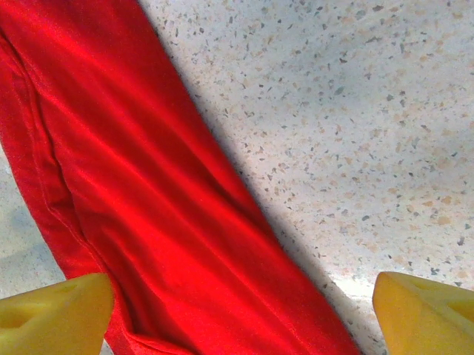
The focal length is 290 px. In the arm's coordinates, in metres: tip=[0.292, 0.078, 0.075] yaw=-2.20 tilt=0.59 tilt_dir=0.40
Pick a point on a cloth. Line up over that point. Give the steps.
Cloth: at (135, 197)
Going straight down, the gripper lands at: (305, 229)
Gap right in the picture ≈ -0.117 m
Gap up in the picture ≈ 0.005 m
Picture right, in the arm's axes = (cos(yaw), sin(yaw)) = (cos(-2.20), sin(-2.20)) = (-0.589, -0.808)
Picture up, in the arm's axes = (-sin(yaw), cos(yaw)) = (0.808, -0.589)
Move = gap right × picture right + gap up × picture up = -0.117 × (-0.589, -0.808) + 0.005 × (0.808, -0.589) = (0.073, 0.092) m
New position = tip + move = (0.292, 0.078) + (0.073, 0.092) = (0.365, 0.170) m
Distance to move = √(0.073² + 0.092²) = 0.117 m
Lined up before the move (within 0.02 m)? 0.117 ≥ 0.02, so no
